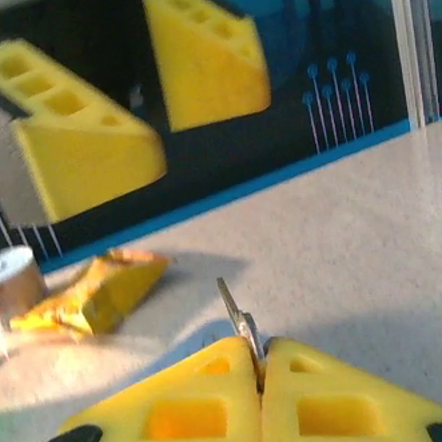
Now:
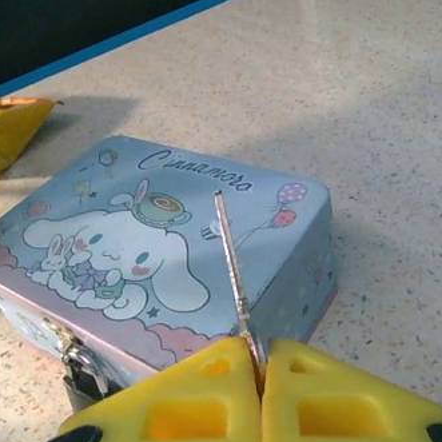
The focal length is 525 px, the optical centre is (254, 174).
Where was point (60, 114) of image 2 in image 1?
[174, 270]
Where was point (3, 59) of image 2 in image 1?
[130, 208]
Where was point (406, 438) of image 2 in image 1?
on the gripper
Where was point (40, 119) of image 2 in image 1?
[155, 276]
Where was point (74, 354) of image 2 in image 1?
out of view
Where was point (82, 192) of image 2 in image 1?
hidden
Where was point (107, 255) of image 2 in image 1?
out of view
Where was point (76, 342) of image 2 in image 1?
out of view
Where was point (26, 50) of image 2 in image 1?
[151, 200]
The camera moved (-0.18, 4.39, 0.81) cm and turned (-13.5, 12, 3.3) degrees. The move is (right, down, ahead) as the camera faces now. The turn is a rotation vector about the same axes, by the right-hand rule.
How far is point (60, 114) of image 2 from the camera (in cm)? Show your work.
Same point in image 1: (174, 270)
Lens distortion: small
With the camera's turn undone = (174, 270) rotated by (13.5, -12, -3.3) degrees = (60, 155)
Shift in y = 155 - 114 = 41 px
Pixels from centre = 155 - 174 = -19 px
Depth = (focal length * move down - pixels from centre * move ahead) / shift = (525 * 4.39 - (-19) * 0.81) / 41 = (2304.75 - (-15.39)) / 41 = 2320.14 / 41 = 56.6 cm
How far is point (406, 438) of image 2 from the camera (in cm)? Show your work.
Same point in image 1: it moves with the camera, so can't triangulate
Depth ≈ 6.0 cm
